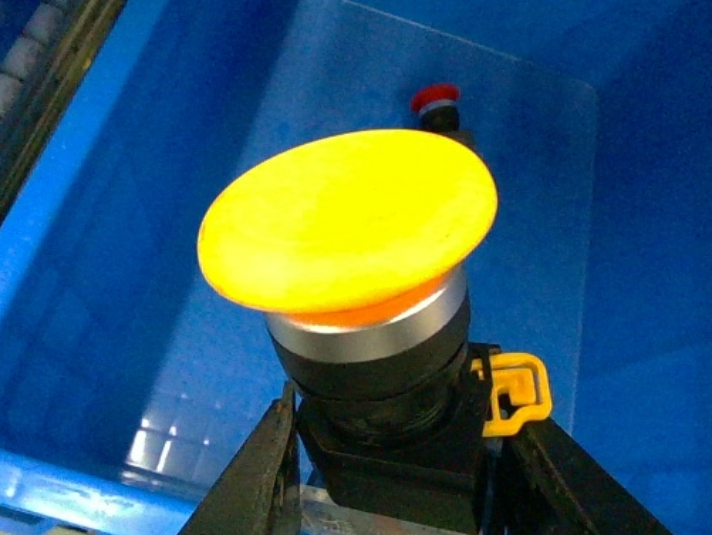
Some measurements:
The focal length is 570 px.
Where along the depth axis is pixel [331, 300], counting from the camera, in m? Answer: about 0.064 meters
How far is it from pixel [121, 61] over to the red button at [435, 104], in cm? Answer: about 26.3 centimeters
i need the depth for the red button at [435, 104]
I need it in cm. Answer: about 44.6 centimeters
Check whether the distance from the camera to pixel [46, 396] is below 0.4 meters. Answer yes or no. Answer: yes
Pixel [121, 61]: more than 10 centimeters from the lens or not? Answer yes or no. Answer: yes
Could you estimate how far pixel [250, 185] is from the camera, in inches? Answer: about 3.2 inches
